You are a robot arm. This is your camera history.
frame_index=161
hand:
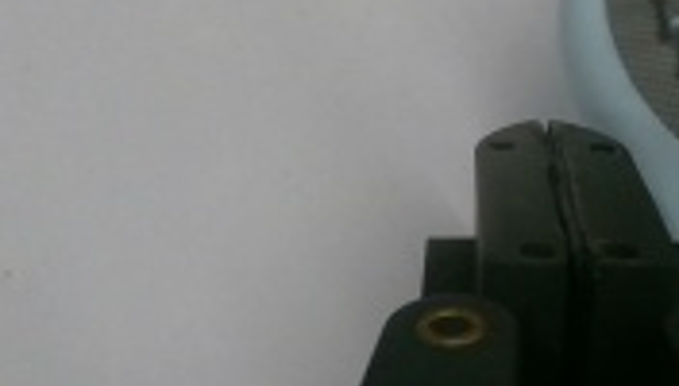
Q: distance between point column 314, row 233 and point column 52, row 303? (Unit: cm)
4.0 centimetres

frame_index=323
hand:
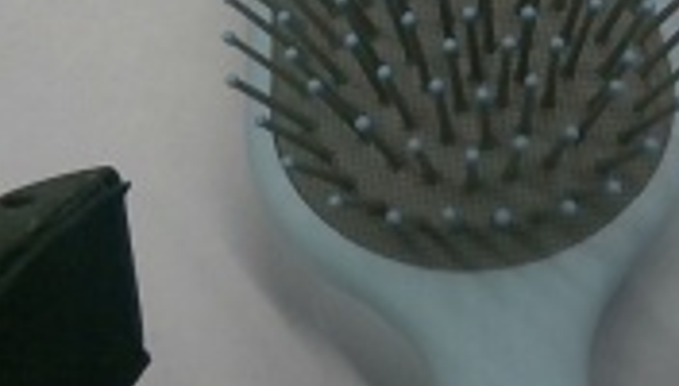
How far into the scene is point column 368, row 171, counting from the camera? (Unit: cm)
12.0 centimetres

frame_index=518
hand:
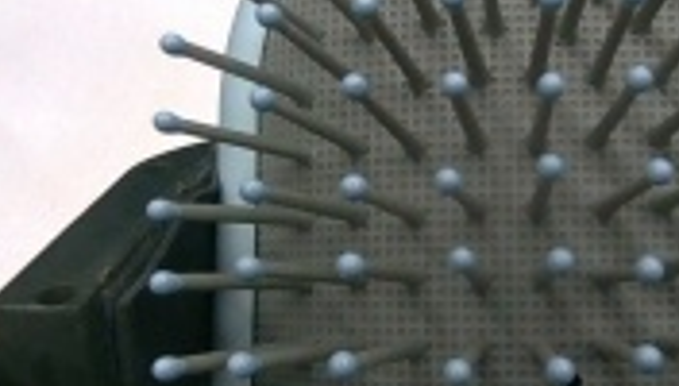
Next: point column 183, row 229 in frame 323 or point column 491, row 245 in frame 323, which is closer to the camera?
Point column 491, row 245 in frame 323

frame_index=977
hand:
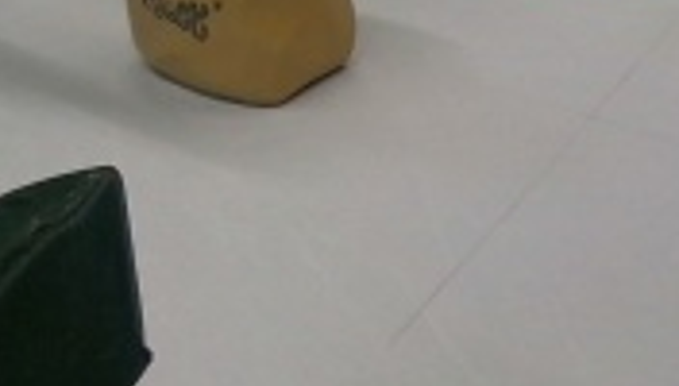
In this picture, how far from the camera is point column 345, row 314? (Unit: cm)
22.0 centimetres

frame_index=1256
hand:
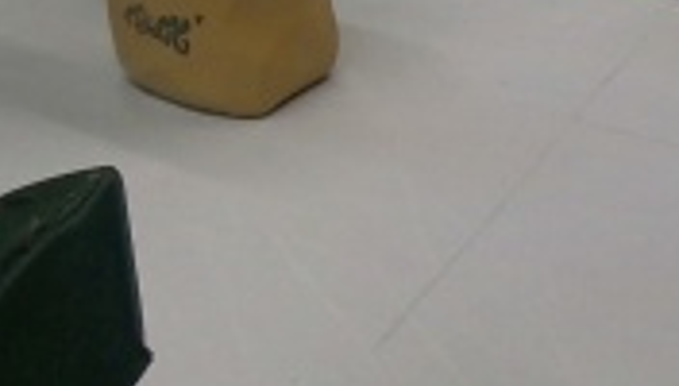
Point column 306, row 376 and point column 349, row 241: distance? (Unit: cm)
5.3 centimetres

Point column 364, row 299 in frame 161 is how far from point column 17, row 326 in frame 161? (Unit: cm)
5.1 centimetres

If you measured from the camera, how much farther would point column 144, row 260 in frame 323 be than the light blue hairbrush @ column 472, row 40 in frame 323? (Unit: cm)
2.7 centimetres

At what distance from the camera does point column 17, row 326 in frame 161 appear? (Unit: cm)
13.2 centimetres

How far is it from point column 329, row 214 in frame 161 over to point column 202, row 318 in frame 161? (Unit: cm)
2.4 centimetres

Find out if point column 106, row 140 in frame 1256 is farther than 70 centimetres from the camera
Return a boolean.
False

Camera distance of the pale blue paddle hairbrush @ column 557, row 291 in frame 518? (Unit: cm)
8.2 centimetres

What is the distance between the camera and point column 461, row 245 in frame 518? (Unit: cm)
8.4 centimetres

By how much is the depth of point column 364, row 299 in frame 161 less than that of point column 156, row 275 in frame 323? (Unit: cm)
2.3 centimetres

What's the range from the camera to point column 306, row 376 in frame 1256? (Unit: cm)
20.6 centimetres

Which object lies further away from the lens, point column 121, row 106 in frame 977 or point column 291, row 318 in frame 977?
Point column 121, row 106 in frame 977

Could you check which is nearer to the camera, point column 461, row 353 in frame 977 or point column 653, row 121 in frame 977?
Point column 461, row 353 in frame 977

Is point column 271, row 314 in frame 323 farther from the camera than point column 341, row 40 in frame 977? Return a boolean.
False

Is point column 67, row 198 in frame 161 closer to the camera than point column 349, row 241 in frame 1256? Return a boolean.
True

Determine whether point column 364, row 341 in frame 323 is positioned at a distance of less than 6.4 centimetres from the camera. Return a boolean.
False

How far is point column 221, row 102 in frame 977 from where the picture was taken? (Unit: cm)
31.7 centimetres

